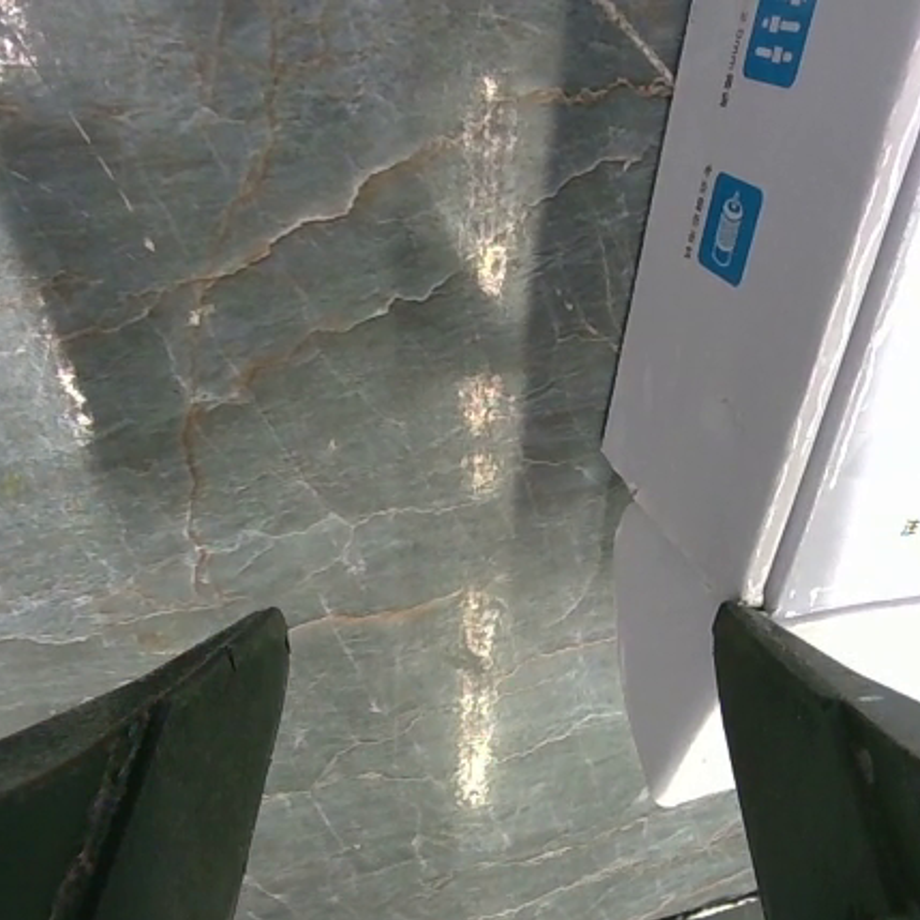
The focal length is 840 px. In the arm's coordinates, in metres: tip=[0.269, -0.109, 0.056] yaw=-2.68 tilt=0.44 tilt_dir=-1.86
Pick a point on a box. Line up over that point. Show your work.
Box: pixel (895, 423)
Where the gripper would land: (434, 491)
Error right in the image ~ 0.062 m
Error up in the image ~ 0.036 m
Image right, in the arm's axes = (cos(yaw), sin(yaw)) = (cos(-2.68), sin(-2.68)) = (-0.895, -0.445)
Image up, in the arm's axes = (-sin(yaw), cos(yaw)) = (0.445, -0.895)
Move = error right * image right + error up * image up = 0.062 * (-0.895, -0.445) + 0.036 * (0.445, -0.895) = (-0.039, -0.060) m
New position = tip + move = (0.269, -0.109) + (-0.039, -0.060) = (0.230, -0.169) m
Length of the move = sqrt((-0.039)**2 + (-0.060)**2) = 0.072 m
Already lined up (within 0.02 m)? 0.072 >= 0.02, so no
